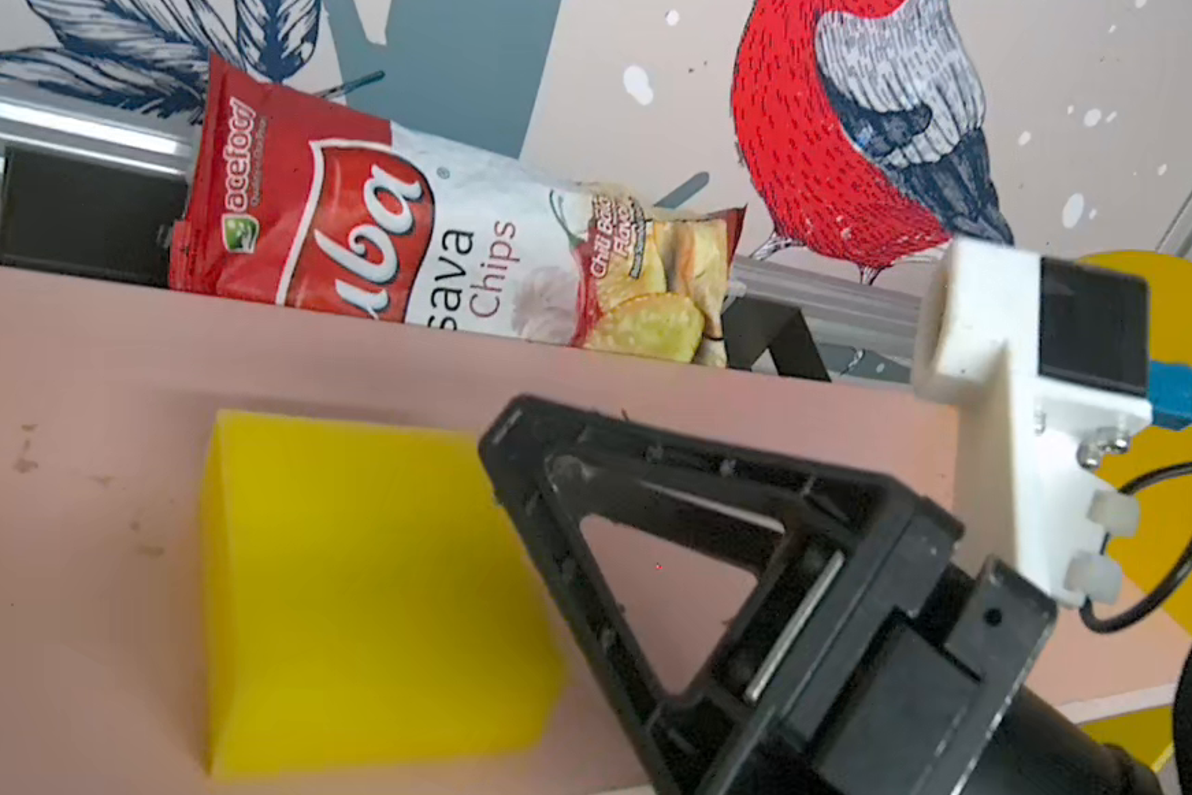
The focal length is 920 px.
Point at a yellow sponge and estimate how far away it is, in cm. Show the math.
Location: (377, 600)
Edges: (377, 426), (387, 762)
Size in the image = √((387 − 377)² + (762 − 426)²) = 336 px
Actual size ≈ 8.2 cm
Distance from the camera = focal length × actual size ÷ size in the image = 920 × 8.2 ÷ 336 = 22.5 cm
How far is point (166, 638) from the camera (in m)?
0.21
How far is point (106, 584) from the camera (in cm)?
21.0
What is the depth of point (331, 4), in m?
0.43
